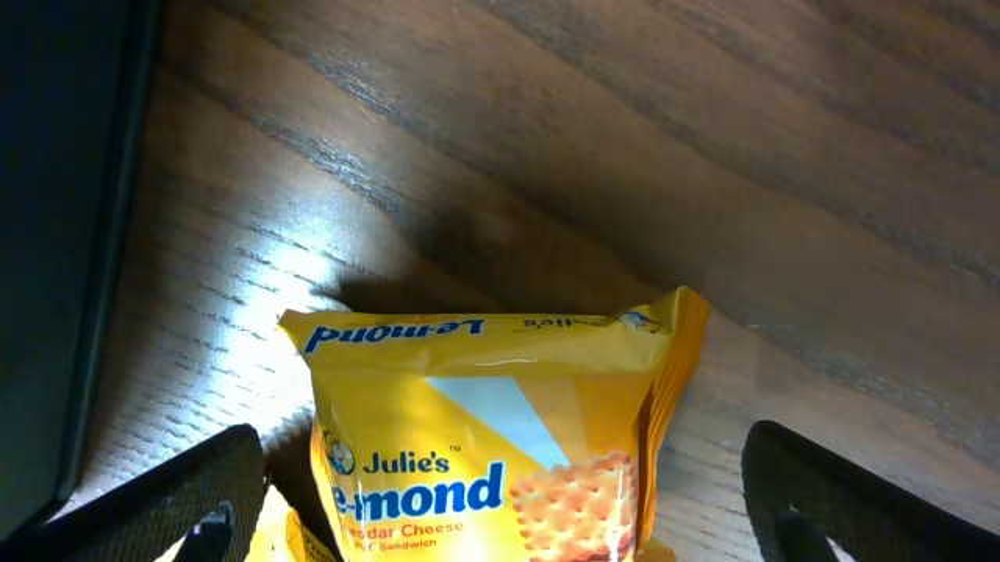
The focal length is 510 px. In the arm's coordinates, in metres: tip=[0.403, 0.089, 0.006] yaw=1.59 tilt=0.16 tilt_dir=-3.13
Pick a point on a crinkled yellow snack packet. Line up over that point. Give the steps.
Crinkled yellow snack packet: at (494, 414)
Where the gripper would land: (494, 464)
Gap right in the image ~ -0.001 m
Gap up in the image ~ 0.015 m
Image right, in the arm's axes = (cos(yaw), sin(yaw)) = (cos(1.59), sin(1.59)) = (-0.019, 1.000)
Image up, in the arm's axes = (-sin(yaw), cos(yaw)) = (-1.000, -0.019)
Move = gap right * image right + gap up * image up = -0.001 * (-0.019, 1.000) + 0.015 * (-1.000, -0.019) = (-0.015, -0.001) m
New position = tip + move = (0.403, 0.089) + (-0.015, -0.001) = (0.388, 0.088) m
Distance to move = sqrt((-0.015)**2 + (-0.001)**2) = 0.015 m
Lined up before moving (within 0.02 m)? 0.015 < 0.02, so yes
